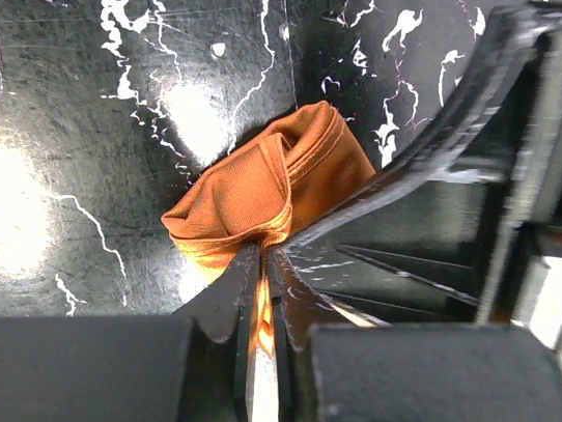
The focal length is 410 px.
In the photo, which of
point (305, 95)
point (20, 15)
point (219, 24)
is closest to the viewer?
point (20, 15)

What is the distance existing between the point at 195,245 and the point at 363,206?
0.200 ft

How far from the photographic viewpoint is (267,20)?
0.150 meters

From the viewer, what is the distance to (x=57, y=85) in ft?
0.433

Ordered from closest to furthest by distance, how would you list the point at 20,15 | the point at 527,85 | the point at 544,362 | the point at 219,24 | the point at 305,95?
the point at 544,362 < the point at 527,85 < the point at 20,15 < the point at 219,24 < the point at 305,95

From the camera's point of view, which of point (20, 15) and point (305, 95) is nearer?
point (20, 15)

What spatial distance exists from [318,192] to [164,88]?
0.227ft

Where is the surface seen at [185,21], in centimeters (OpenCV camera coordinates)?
(-3.4, -6.7, 14.0)

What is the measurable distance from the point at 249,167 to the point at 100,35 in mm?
67

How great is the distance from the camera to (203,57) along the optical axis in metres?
0.146

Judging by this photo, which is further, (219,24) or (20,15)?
(219,24)

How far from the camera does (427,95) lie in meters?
0.187

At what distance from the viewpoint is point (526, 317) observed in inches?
4.06

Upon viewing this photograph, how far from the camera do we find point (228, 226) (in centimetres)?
14.4

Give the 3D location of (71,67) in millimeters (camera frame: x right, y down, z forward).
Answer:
(-70, -48, 132)

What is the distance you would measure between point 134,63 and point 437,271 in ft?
0.402

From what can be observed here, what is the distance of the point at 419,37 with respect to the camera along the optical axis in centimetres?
17.6

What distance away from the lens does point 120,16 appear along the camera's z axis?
0.132 meters

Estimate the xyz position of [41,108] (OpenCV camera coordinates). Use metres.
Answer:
(-0.080, -0.035, 0.132)

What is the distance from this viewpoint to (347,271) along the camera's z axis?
0.138 metres

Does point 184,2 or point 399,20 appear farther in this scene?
point 399,20

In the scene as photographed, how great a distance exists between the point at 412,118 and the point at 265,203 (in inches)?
3.53

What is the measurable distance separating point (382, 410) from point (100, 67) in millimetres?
138
